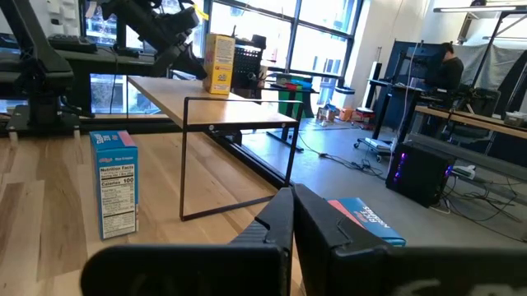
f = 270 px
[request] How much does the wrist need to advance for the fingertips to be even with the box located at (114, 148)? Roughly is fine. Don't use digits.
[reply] nineteen centimetres
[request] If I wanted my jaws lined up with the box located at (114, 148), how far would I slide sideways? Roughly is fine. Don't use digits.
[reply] left by nineteen centimetres
